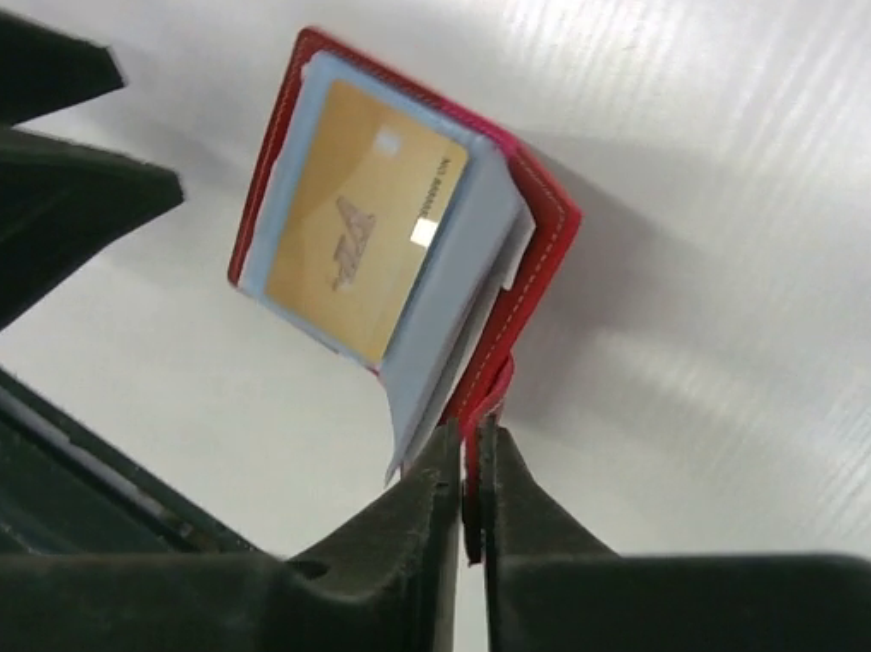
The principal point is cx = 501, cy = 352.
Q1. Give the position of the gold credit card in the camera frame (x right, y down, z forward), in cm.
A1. (-3.9, -5.7, 21.8)

